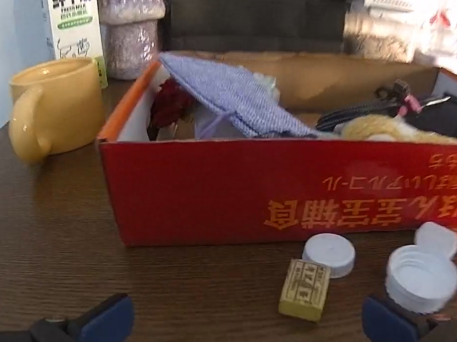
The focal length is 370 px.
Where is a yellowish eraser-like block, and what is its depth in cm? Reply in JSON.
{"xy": [304, 291], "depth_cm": 17.8}
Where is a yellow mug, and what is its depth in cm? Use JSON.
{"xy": [59, 113], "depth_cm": 30.5}
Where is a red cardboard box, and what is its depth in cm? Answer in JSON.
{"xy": [232, 191], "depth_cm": 19.7}
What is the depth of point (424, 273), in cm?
18.4
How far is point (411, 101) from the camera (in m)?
0.262
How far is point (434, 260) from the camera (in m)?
0.191
